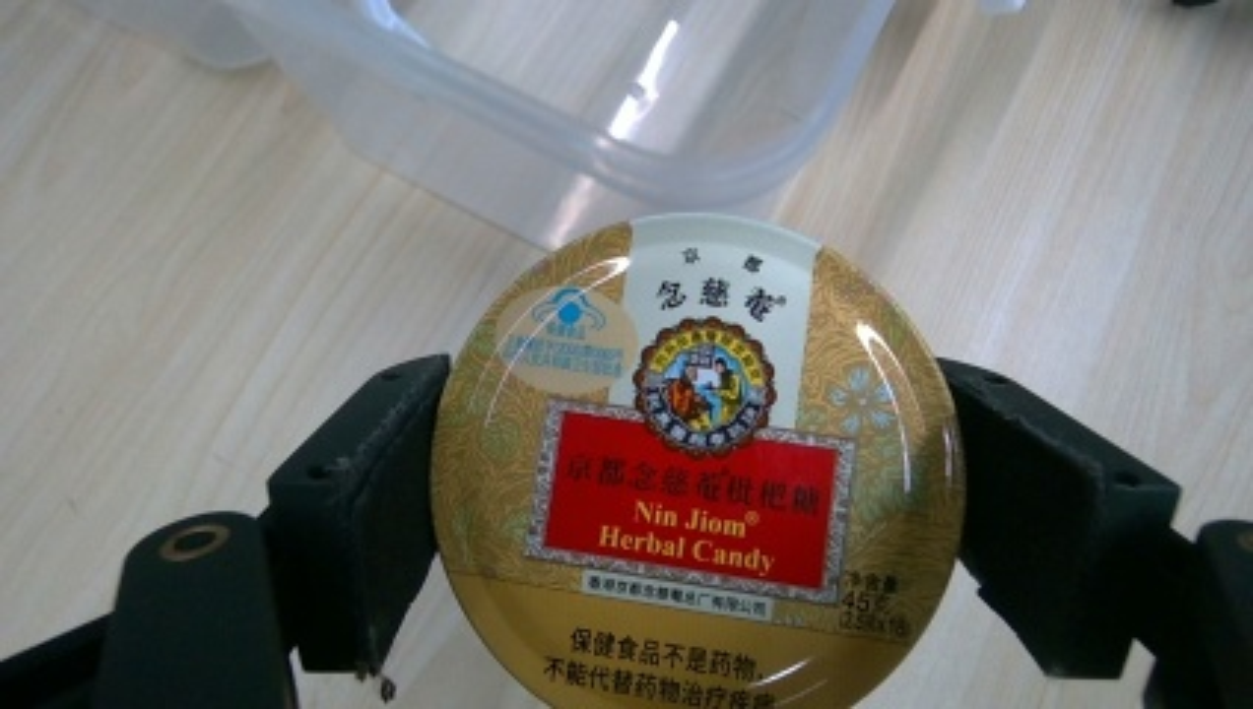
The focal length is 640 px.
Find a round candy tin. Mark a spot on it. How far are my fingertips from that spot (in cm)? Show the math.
Where the fingertips would meet: at (684, 391), depth ≈ 11.2 cm
Round candy tin: at (698, 488), depth ≈ 7.7 cm
Forward = object depth - fingertip depth = 7.7 - 11.2 = -3.5 cm
Right of the fingertips ≈ -0.2 cm
Down from the fingertips ≈ 1.0 cm
Total distance = √(forward² + right² + down²) = √((-3.5)² + (-0.2)² + 1.0²) = 3.6 cm
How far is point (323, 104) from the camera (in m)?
0.22
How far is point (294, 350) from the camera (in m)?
0.23
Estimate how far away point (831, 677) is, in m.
0.08
